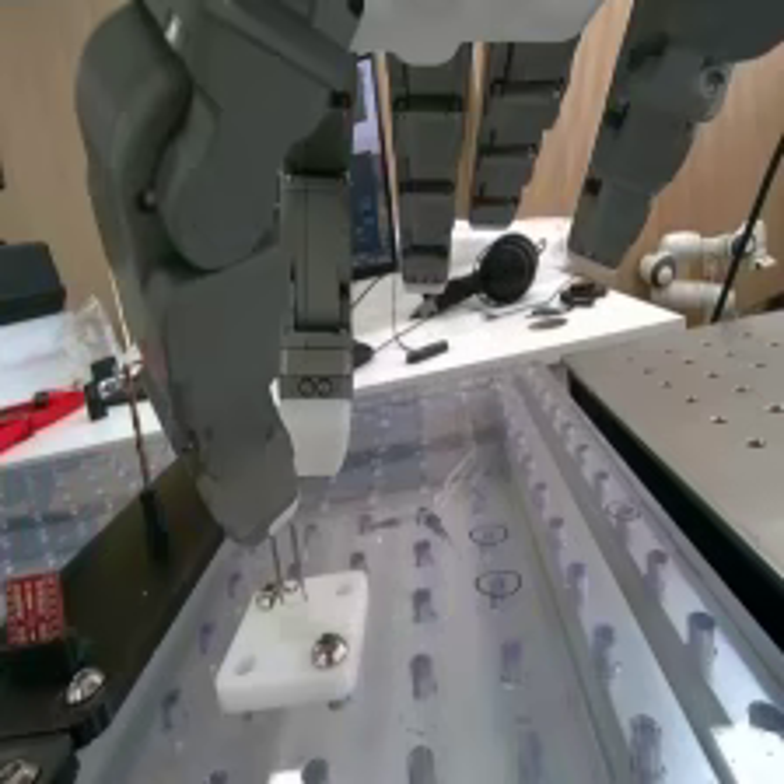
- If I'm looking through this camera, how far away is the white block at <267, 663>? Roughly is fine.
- Close to 13 centimetres.
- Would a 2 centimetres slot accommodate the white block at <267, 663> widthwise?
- no
